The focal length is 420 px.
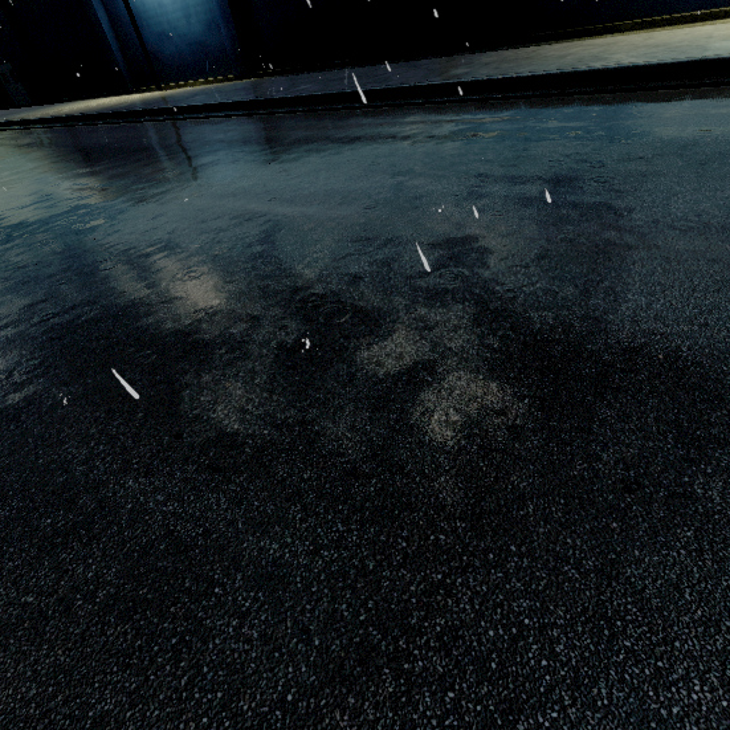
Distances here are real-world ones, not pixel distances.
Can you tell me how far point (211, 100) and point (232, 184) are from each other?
9477 millimetres

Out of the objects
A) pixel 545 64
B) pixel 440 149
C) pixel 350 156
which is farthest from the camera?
pixel 545 64

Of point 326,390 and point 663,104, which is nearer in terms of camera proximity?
point 326,390

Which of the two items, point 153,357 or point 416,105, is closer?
point 153,357

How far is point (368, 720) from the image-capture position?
1046 mm

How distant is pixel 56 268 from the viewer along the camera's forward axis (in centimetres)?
412

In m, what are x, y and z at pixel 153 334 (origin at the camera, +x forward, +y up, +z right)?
(2.81, 0.19, -1.37)

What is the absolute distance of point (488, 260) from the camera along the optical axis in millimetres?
2897

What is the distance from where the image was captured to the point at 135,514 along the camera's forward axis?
5.52 ft

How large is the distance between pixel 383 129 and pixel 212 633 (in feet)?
24.4

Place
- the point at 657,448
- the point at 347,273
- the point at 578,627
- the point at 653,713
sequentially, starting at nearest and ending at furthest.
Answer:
the point at 653,713
the point at 578,627
the point at 657,448
the point at 347,273

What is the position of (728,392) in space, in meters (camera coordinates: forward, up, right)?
(1.67, -0.11, 1.48)

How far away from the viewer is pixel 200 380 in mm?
2323

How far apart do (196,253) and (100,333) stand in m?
1.23

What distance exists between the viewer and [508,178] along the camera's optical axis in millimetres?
4178

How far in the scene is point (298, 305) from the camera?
111 inches

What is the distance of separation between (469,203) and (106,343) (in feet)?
10.1

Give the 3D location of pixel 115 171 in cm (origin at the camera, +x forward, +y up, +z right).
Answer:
(759, 333, -428)

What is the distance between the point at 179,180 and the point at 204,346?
476 cm

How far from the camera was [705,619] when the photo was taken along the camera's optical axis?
1.09 metres

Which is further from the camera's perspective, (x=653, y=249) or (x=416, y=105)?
(x=416, y=105)

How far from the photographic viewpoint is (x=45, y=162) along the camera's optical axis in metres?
9.72

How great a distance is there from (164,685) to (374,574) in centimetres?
66
